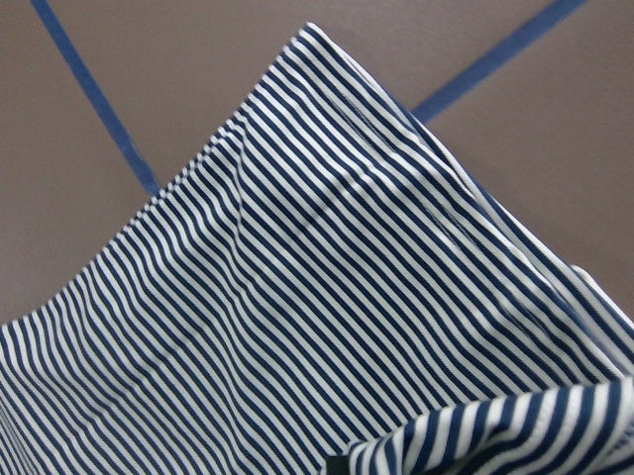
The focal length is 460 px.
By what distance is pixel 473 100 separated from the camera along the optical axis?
0.725 ft

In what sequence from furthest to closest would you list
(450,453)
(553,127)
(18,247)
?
(18,247) > (553,127) > (450,453)

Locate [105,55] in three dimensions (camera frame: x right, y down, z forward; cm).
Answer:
(-13.0, -11.0, 28.0)

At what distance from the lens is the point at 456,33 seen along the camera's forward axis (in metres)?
0.225

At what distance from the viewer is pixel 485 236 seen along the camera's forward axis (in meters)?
0.211

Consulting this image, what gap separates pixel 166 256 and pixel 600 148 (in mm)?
223

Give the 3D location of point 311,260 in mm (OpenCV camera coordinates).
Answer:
(-3, 12, 230)

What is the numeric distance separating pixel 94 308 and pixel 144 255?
0.045 meters

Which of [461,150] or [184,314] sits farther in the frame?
[184,314]

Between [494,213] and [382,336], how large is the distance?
0.078 m

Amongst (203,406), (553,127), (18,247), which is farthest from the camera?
(18,247)

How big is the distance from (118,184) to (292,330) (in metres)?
0.135

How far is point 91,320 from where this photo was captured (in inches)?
10.50

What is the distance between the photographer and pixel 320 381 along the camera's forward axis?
0.226 m

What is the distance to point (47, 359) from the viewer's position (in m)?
0.274

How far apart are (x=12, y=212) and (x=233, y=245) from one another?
15.8cm

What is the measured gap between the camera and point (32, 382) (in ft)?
0.908

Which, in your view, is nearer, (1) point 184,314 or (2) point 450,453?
(2) point 450,453

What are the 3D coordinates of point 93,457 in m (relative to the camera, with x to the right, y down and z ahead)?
(-0.130, 0.128, 0.264)

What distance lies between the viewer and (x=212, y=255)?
0.812 feet

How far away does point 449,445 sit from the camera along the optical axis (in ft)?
0.586

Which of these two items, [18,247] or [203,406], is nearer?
[203,406]

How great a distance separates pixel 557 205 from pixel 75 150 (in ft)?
0.882
